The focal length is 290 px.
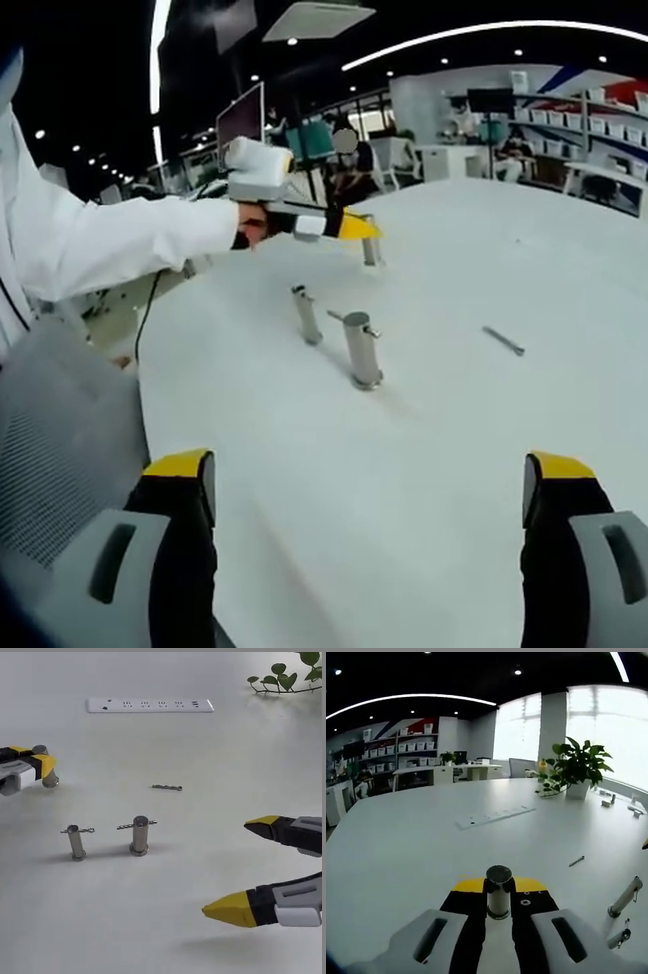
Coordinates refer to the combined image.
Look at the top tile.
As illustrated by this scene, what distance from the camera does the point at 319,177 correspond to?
209.0cm

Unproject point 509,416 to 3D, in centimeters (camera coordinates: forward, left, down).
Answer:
(17.0, -13.5, 6.8)

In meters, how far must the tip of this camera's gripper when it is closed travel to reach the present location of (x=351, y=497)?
0.058

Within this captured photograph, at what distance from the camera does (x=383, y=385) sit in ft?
0.751

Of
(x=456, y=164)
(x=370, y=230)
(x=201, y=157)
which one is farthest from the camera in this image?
(x=201, y=157)

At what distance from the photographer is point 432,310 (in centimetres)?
29.4

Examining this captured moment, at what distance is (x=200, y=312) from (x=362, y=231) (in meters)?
0.278

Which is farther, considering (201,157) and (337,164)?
(201,157)

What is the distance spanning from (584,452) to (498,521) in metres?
0.083

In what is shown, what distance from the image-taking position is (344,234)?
31.2 cm

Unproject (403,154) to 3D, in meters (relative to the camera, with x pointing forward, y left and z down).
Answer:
(2.833, -0.872, -1.996)

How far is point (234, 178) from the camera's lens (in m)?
0.279

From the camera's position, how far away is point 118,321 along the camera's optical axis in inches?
97.50

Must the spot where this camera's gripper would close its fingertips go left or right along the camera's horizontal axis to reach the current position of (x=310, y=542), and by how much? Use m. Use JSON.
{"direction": "left", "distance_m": 0.030}

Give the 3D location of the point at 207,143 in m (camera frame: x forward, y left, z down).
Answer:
(4.007, 2.142, -3.146)

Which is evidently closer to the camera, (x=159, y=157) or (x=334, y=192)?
(x=334, y=192)

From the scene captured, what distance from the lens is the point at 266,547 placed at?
139 millimetres

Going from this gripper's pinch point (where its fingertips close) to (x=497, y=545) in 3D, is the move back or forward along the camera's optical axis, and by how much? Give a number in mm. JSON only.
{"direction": "back", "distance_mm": 21}

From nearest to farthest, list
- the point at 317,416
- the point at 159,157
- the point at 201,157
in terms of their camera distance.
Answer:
1. the point at 317,416
2. the point at 159,157
3. the point at 201,157

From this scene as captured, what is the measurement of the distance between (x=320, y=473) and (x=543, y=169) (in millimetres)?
5018

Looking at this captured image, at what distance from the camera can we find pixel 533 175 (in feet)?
10.016

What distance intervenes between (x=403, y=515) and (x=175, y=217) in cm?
33.4

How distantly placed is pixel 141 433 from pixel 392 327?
0.308m

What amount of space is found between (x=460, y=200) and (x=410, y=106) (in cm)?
516.5

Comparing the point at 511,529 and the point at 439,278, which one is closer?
the point at 511,529

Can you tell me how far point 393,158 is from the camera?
8.629 ft

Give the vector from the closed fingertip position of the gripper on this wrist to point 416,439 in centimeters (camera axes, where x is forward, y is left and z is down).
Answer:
(5.8, -4.6, 1.7)
